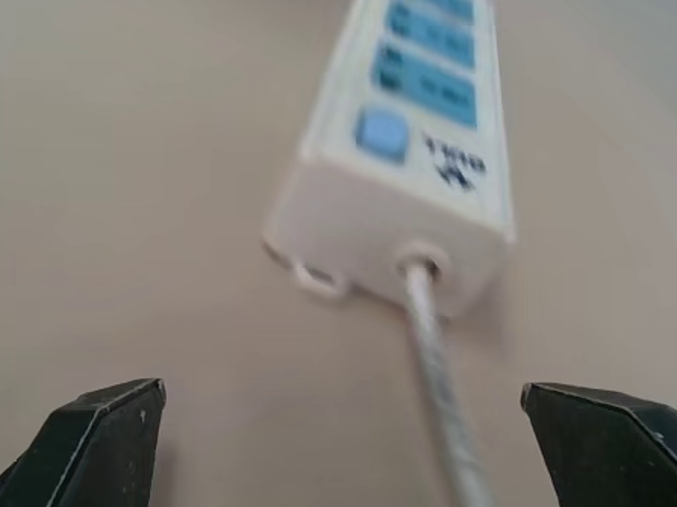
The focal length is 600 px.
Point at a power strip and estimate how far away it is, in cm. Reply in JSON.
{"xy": [396, 182], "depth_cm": 14.2}
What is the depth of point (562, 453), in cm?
9.2
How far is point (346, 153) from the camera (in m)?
0.141
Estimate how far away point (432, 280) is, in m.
0.160
